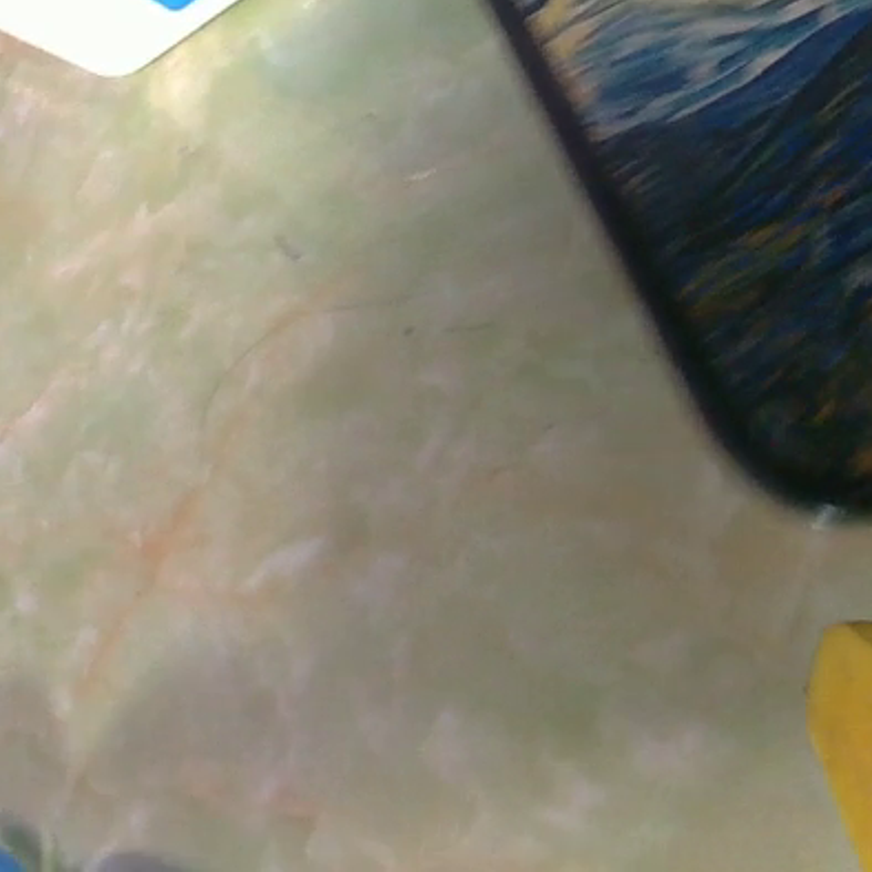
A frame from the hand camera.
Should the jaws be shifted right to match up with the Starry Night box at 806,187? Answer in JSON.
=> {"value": true}
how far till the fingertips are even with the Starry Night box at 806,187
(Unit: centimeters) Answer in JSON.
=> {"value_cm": 2.7}
